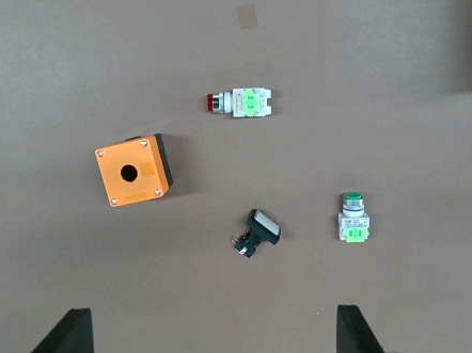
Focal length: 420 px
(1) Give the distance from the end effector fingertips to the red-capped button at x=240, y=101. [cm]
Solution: 39.2 cm
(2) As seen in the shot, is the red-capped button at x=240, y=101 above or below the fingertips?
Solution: above
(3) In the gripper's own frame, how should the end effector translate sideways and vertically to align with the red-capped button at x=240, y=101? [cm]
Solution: right by 0.6 cm; up by 10.2 cm
